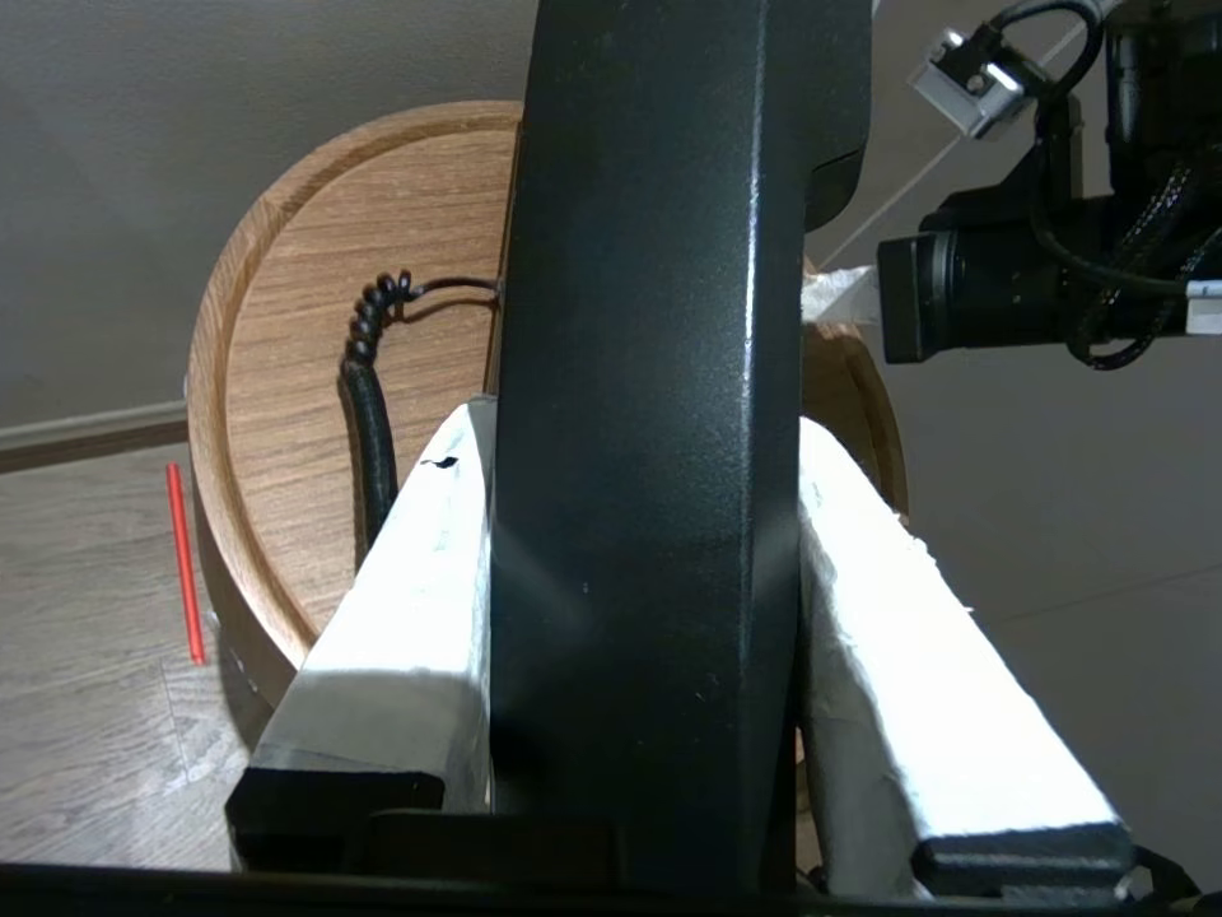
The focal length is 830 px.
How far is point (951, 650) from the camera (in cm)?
7.6
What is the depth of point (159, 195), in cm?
61.8
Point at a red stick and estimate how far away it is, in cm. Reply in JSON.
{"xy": [192, 628], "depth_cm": 92.9}
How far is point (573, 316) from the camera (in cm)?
9.6
